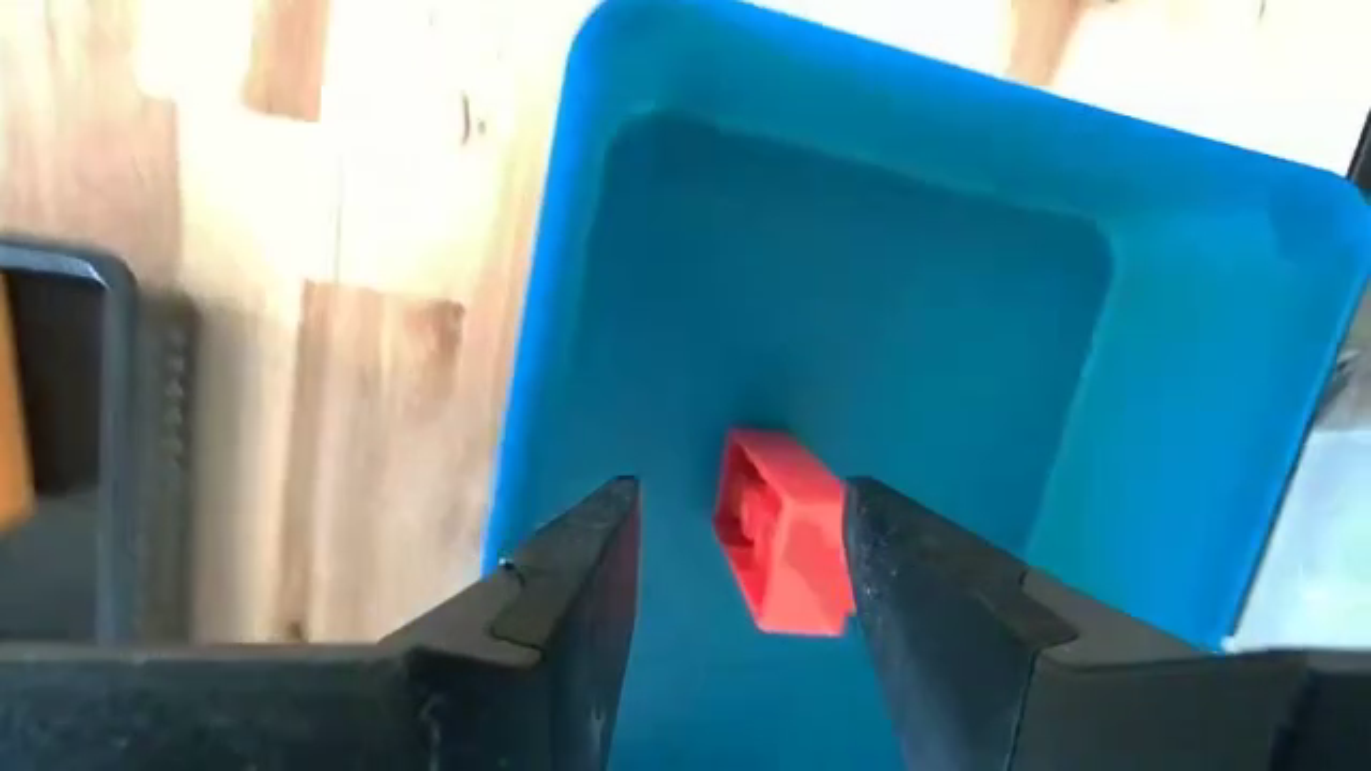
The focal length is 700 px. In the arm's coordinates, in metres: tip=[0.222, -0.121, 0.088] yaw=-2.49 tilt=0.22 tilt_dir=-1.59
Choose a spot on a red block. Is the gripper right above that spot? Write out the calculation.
Red block: pixel (776, 534)
Where the gripper would land: (677, 395)
Error right in the image ≈ 0.013 m
Error up in the image ≈ -0.018 m
Image right, in the arm's axes = (cos(yaw), sin(yaw)) = (cos(-2.49), sin(-2.49)) = (-0.795, -0.606)
Image up, in the arm's axes = (-sin(yaw), cos(yaw)) = (0.606, -0.795)
Move = error right * image right + error up * image up = 0.013 * (-0.795, -0.606) + (-0.018) * (0.606, -0.795) = (-0.021, 0.006) m
Target = tip + move = (0.222, -0.121) + (-0.021, 0.006) = (0.201, -0.115) m
Length of the move = sqrt((-0.021)^2 + 0.006^2) = 0.022 m
Lined up (within 0.02 m)? 0.022 >= 0.02, so no
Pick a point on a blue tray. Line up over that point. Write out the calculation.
Blue tray: pixel (1200, 255)
Where the gripper would land: (677, 395)
Error right in the image ≈ 0.146 m
Error up in the image ≈ 0.042 m
Image right, in the arm's axes = (cos(yaw), sin(yaw)) = (cos(-2.49), sin(-2.49)) = (-0.795, -0.606)
Image up, in the arm's axes = (-sin(yaw), cos(yaw)) = (0.606, -0.795)
Move = error right * image right + error up * image up = 0.146 * (-0.795, -0.606) + 0.042 * (0.606, -0.795) = (-0.091, -0.122) m
Target = tip + move = (0.222, -0.121) + (-0.091, -0.122) = (0.131, -0.243) m
Length of the move = sqrt((-0.091)^2 + (-0.122)^2) = 0.152 m
Lined up to begin with (within 0.02 m)? 0.152 >= 0.02, so no
